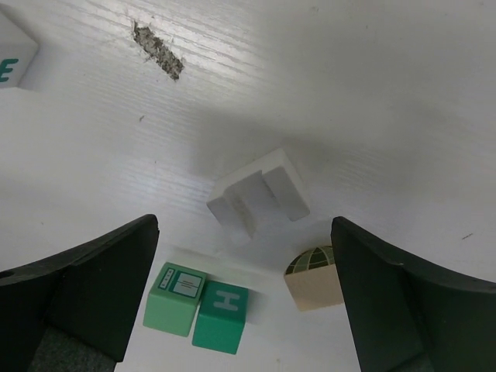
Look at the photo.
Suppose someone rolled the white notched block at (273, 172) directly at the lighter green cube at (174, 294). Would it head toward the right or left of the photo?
left

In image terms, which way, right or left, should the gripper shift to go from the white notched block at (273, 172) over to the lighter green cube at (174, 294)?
left

